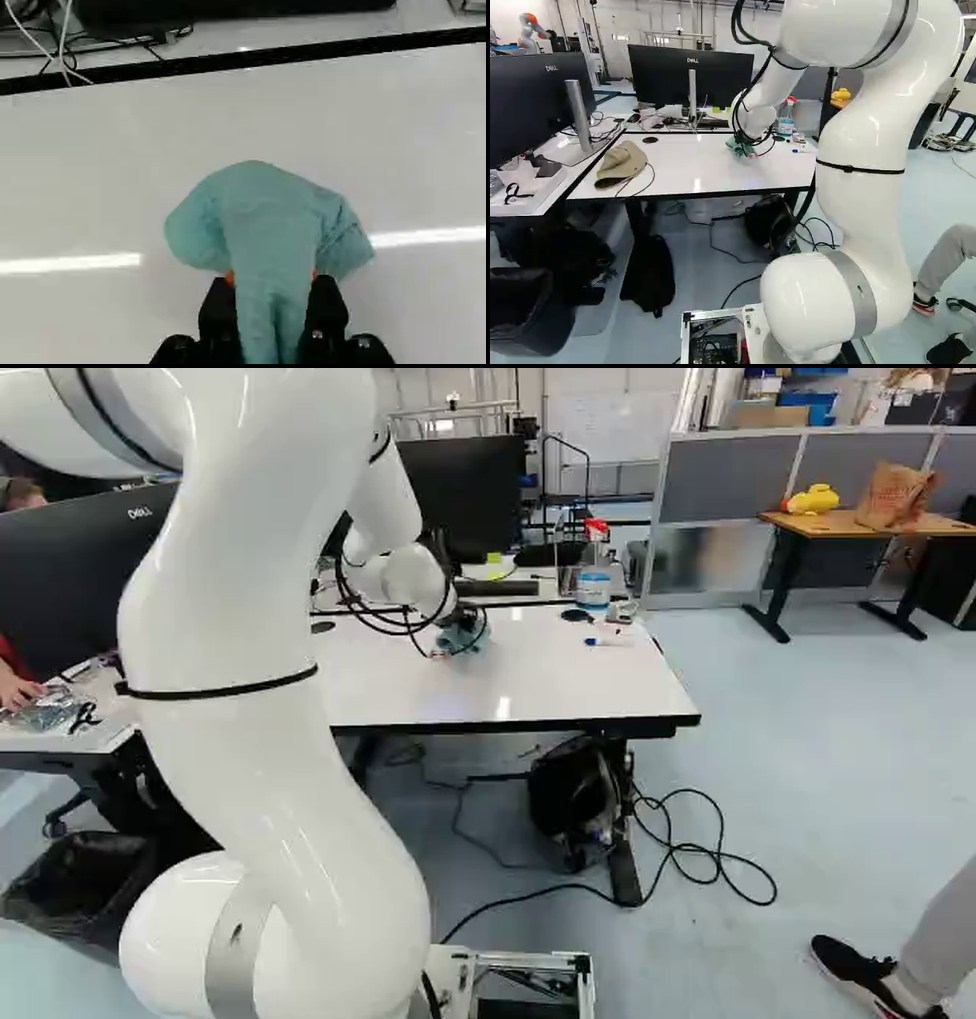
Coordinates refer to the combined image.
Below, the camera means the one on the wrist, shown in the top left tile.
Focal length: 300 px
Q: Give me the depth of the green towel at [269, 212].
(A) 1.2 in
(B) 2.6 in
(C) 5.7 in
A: (C)
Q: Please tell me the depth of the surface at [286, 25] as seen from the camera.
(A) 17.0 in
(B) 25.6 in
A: (A)
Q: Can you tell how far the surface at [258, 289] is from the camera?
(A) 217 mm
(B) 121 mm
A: (B)
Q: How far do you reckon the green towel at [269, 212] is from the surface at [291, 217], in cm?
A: 1.2 cm
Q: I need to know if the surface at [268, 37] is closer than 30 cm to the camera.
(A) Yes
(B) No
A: (B)
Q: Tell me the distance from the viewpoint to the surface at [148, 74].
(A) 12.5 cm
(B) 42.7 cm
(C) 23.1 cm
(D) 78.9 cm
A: (B)
